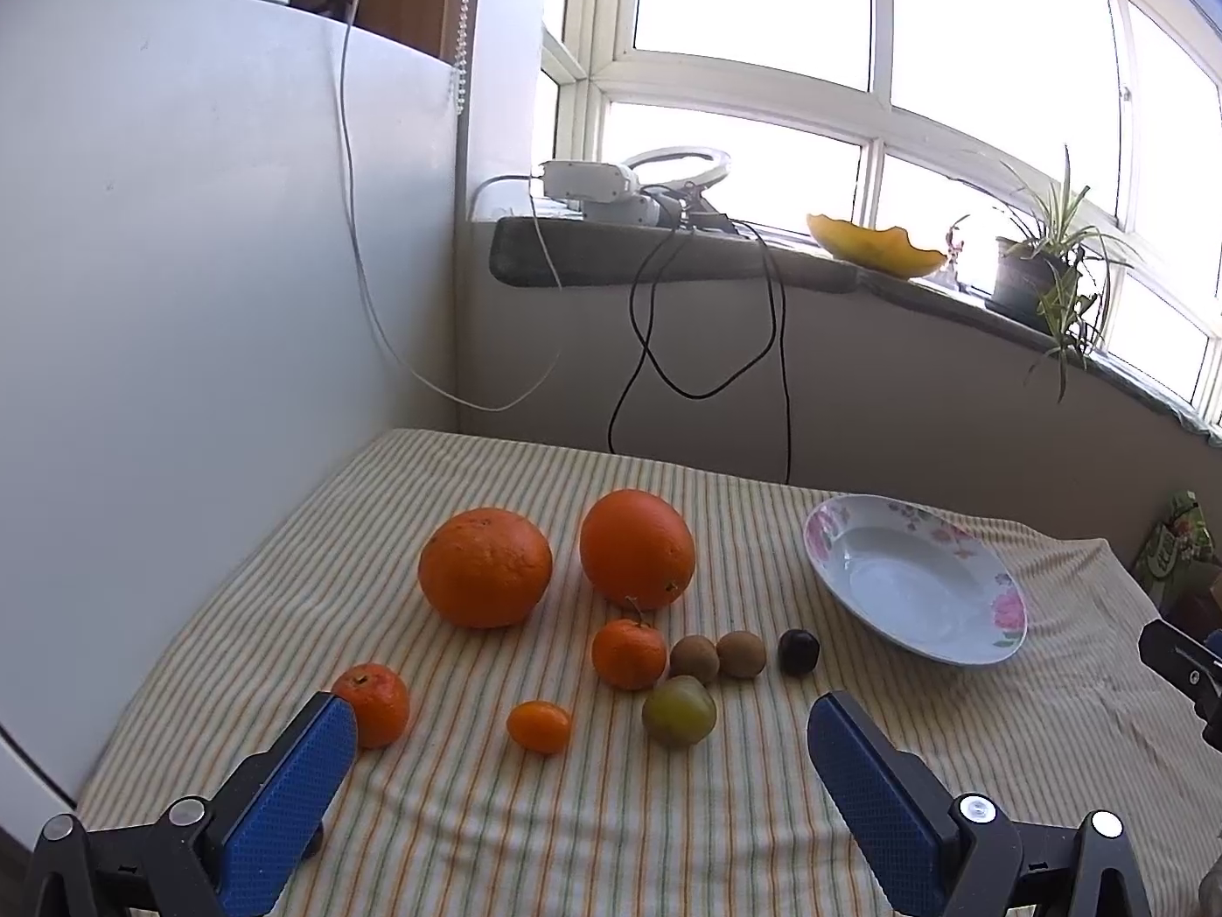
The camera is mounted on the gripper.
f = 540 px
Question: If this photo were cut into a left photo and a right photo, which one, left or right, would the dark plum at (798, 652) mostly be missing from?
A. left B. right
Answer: A

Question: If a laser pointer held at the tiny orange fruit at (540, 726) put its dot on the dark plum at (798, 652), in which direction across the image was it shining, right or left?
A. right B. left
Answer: A

